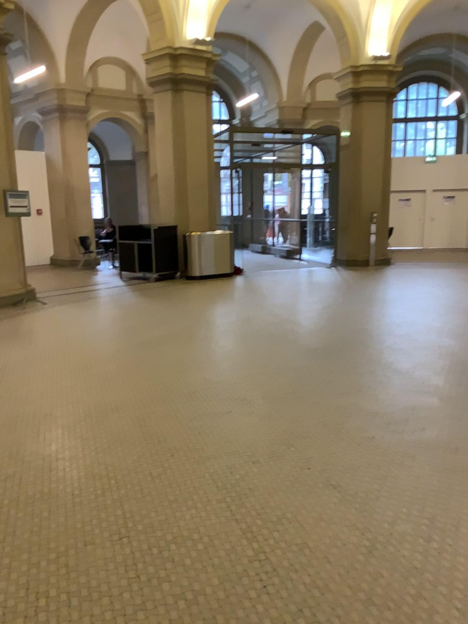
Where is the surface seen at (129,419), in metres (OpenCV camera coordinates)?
(-0.76, 0.79, 3.71)

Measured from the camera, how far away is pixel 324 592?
2.03 meters

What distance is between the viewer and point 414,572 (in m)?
2.13

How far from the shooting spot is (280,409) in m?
3.87

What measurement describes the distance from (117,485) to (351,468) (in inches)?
52.1

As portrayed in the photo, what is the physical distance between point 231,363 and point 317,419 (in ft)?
4.80

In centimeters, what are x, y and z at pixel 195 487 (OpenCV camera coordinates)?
(-22, 96, 280)

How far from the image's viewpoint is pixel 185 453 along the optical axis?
126 inches

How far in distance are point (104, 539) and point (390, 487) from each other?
4.86 feet

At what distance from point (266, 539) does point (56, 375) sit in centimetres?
294

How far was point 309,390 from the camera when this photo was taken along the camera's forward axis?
425 centimetres

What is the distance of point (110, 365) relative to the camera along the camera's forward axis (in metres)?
4.94

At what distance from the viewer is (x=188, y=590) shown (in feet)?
6.72

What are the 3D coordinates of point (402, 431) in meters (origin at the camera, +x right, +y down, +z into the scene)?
(1.12, 0.81, 3.44)

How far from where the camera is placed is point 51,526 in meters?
2.47

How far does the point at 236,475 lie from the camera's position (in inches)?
115

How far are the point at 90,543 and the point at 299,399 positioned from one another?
210 cm
